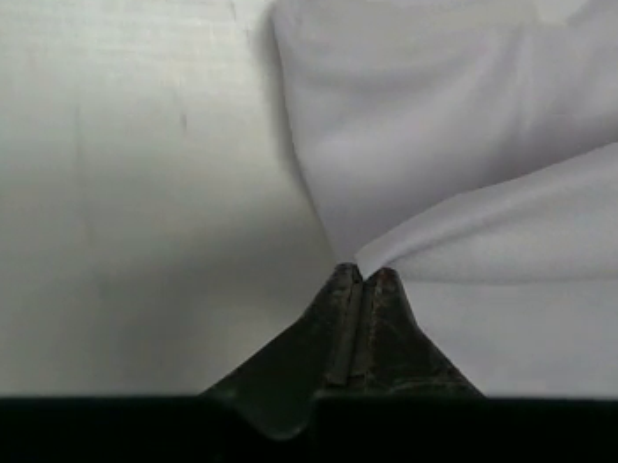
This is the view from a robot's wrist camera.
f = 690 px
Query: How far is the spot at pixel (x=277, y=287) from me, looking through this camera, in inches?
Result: 9.9 in
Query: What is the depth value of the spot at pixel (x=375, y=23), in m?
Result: 0.242 m
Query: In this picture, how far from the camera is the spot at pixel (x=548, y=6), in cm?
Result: 25.8 cm
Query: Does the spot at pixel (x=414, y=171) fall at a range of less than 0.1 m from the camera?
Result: no
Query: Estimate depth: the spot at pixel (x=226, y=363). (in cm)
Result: 25.1 cm
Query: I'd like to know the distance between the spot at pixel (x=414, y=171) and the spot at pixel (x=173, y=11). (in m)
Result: 0.099 m
